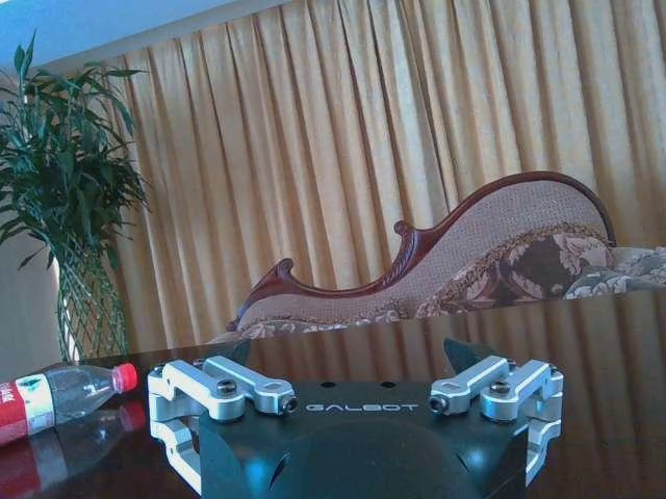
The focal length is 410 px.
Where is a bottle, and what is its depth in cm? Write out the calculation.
Location: (58, 395)
Opposite edges: (54, 369), (71, 418)
Span in pixels = √((71 − 54)² + (418 − 369)²) = 52 px
Physical span ≈ 5.7 cm
Depth = focal length × physical span / span in pixels = 410 × 5.7 / 52 = 44.9 cm
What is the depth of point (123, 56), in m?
2.65
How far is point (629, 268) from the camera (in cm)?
128.4
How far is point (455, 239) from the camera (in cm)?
173.2
